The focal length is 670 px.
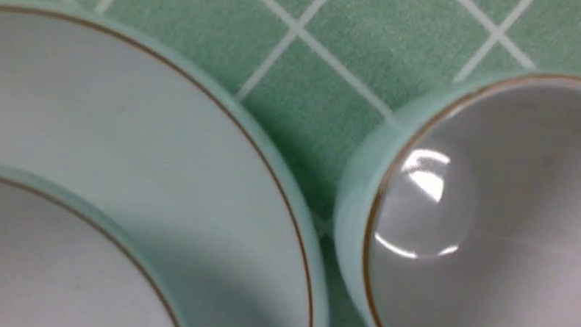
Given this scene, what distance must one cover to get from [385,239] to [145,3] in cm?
10.2

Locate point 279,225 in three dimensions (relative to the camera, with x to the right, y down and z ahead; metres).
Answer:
(-0.003, 0.017, 0.188)

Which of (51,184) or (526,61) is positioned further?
(526,61)

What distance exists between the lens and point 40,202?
0.179 meters

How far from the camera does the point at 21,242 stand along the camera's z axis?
18.7 cm

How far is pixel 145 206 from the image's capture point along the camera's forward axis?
0.194 metres

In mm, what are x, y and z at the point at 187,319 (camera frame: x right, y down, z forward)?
(-30, 46, 194)

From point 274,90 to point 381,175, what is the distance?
0.073m

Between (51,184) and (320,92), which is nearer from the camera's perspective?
(51,184)

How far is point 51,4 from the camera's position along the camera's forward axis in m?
0.174

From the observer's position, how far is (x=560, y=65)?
213mm

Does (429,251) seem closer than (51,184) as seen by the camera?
No

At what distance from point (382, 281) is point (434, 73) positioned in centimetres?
6.6

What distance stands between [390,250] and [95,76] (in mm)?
104

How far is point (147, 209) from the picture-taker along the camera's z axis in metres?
0.194

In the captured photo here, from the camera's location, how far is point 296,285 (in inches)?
7.51

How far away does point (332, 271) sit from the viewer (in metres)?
0.211

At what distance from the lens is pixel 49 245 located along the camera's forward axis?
189 mm

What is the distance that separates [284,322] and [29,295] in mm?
77

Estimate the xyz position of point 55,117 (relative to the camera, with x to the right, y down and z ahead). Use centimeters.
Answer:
(-6.7, -1.3, 18.7)

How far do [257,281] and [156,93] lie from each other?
6.2 cm
